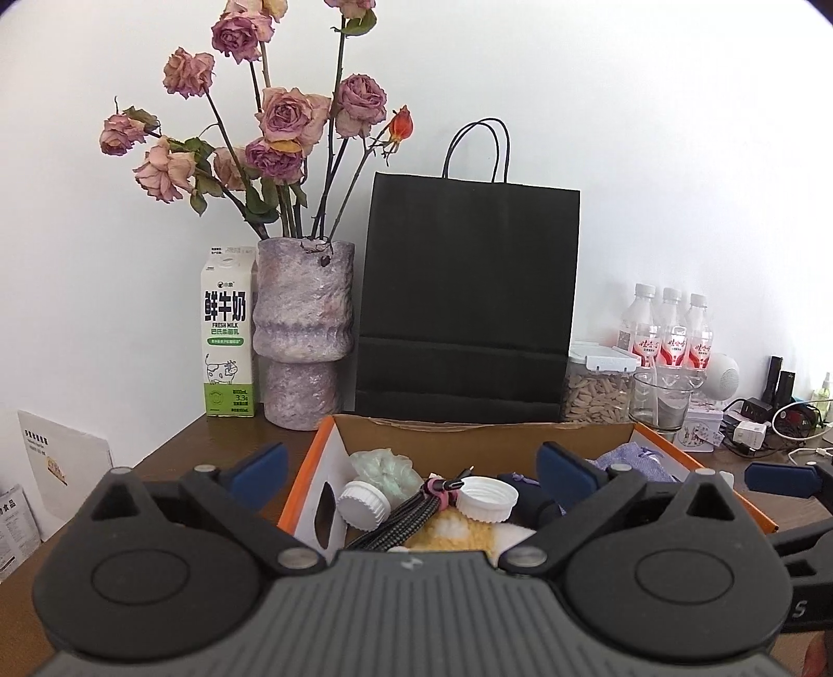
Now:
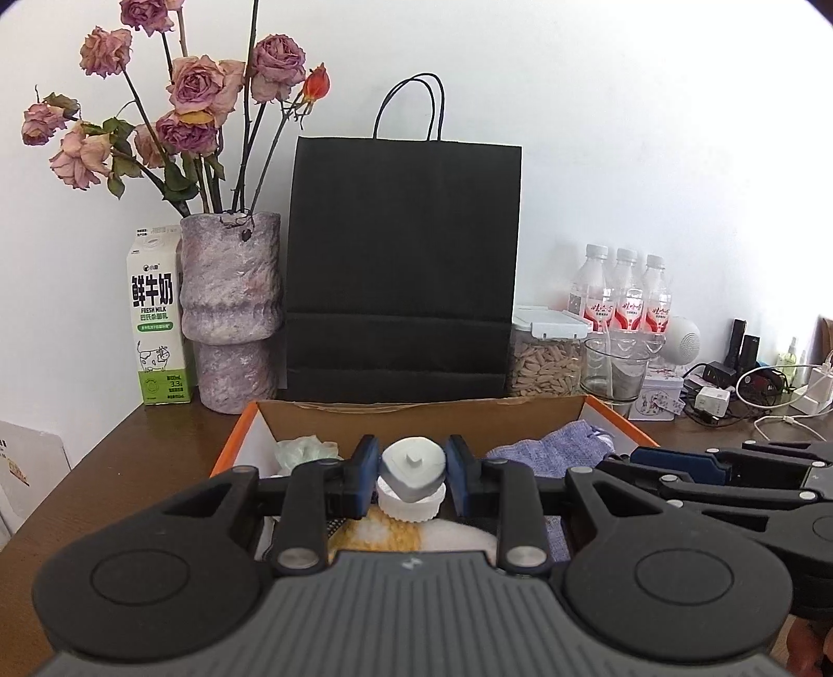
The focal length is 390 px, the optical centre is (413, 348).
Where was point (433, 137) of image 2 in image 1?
[499, 179]
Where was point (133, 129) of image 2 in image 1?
[213, 151]
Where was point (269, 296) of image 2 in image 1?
[342, 320]
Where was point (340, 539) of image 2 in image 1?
[422, 536]
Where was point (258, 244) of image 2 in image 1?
[335, 271]
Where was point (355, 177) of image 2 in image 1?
[429, 214]
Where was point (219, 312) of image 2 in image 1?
[294, 331]
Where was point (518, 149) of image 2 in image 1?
[577, 193]
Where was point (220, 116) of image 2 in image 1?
[307, 147]
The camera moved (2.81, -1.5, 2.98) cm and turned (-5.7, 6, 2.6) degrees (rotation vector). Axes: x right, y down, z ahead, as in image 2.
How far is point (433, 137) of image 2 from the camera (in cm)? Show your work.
Match in image 1: (499, 179)
Lens distortion: too large to triangulate
Depth by eye ~ 47.1 cm
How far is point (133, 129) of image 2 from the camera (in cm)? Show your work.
Match in image 1: (213, 151)
Lens distortion: too large to triangulate
Depth by eye ~ 32.3 cm
